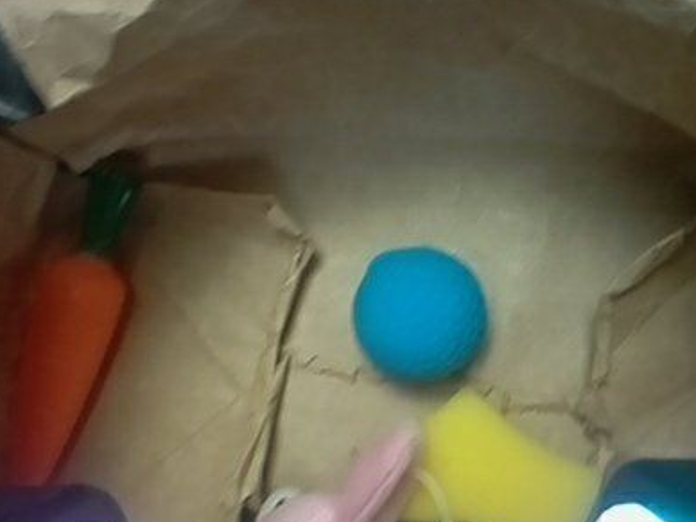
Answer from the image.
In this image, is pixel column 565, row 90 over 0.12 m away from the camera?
yes
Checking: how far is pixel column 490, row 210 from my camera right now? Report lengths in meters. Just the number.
0.209
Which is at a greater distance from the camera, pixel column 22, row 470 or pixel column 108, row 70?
pixel column 22, row 470
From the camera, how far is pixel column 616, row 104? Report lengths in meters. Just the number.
0.186
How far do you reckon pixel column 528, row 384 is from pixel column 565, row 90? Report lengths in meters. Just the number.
0.095
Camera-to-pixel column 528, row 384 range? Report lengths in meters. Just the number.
0.194
